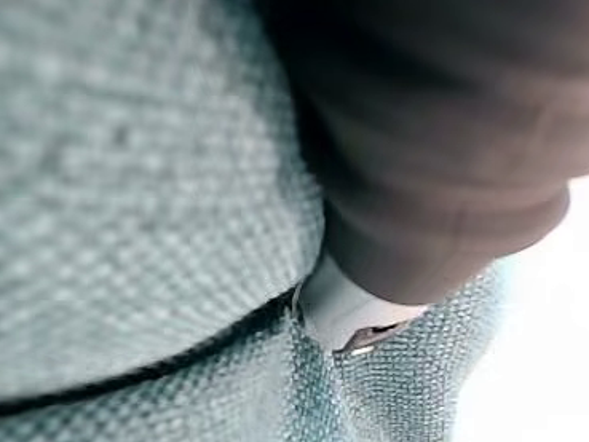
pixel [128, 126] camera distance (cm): 5.6
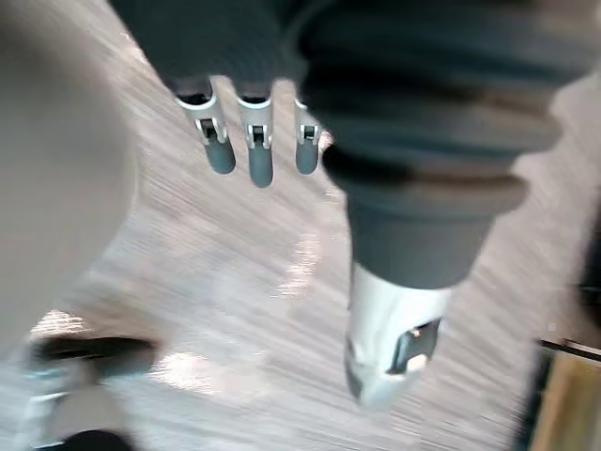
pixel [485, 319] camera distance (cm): 97.9
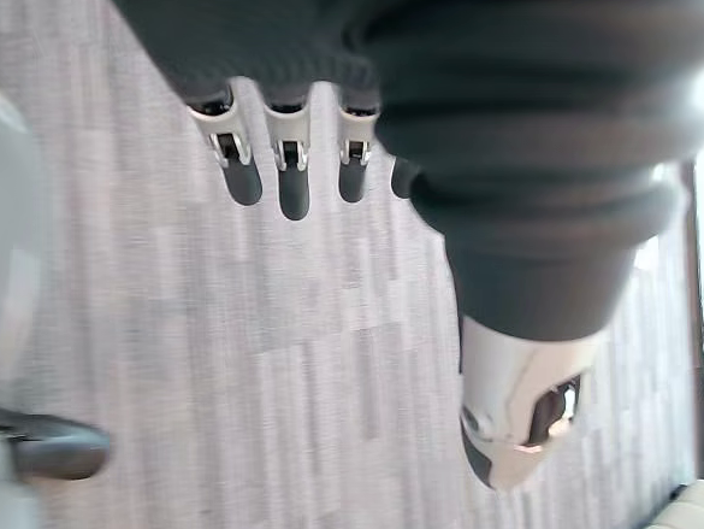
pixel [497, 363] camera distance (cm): 10.6
